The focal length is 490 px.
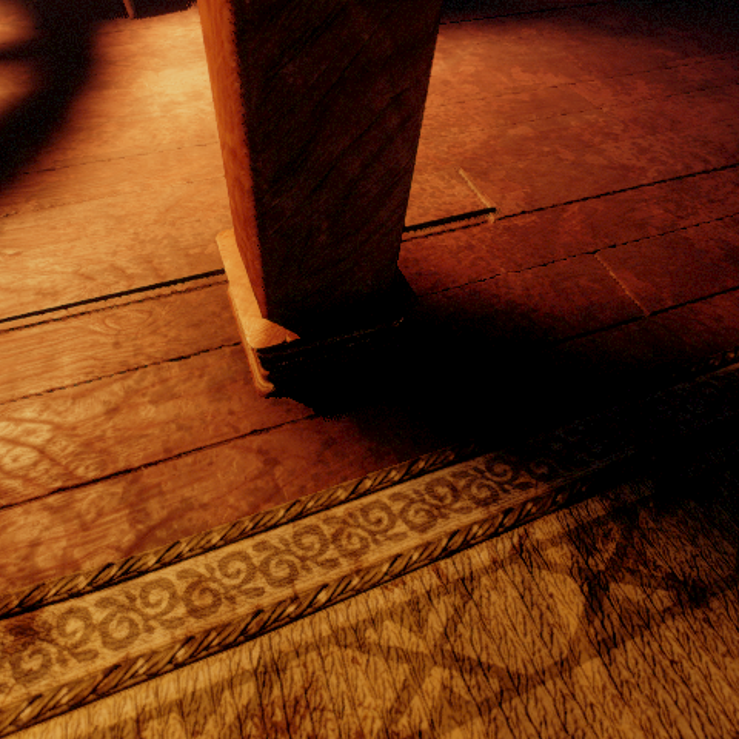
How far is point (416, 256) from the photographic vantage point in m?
1.46

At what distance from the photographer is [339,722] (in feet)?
2.66

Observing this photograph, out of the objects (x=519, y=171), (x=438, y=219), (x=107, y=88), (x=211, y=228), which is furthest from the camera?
(x=107, y=88)

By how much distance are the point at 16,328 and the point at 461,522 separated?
1.17 meters

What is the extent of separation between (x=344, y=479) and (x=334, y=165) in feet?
2.06

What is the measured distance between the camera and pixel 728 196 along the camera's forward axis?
176 centimetres

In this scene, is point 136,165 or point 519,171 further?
point 519,171

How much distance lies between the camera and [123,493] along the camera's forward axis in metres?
0.99

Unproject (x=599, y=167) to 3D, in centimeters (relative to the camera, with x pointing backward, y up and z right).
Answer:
(-181, 74, 83)

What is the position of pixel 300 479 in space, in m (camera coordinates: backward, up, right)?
(-1.05, -0.22, -0.15)

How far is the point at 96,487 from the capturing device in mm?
991

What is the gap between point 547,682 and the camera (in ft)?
2.85

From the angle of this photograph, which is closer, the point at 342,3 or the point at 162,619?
the point at 342,3

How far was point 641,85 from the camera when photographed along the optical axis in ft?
7.28

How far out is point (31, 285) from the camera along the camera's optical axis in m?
1.25

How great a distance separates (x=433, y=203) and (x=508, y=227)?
248 millimetres

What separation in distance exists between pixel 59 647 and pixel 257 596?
0.33 metres

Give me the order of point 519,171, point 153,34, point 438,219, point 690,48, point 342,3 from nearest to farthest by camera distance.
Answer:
point 342,3, point 438,219, point 519,171, point 153,34, point 690,48

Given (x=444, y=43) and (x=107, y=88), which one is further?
(x=444, y=43)

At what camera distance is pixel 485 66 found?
224 centimetres

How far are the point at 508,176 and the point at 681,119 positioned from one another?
2.99ft

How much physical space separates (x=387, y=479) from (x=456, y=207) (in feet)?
3.10

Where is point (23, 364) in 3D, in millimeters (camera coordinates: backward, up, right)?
(-1132, 15, -845)
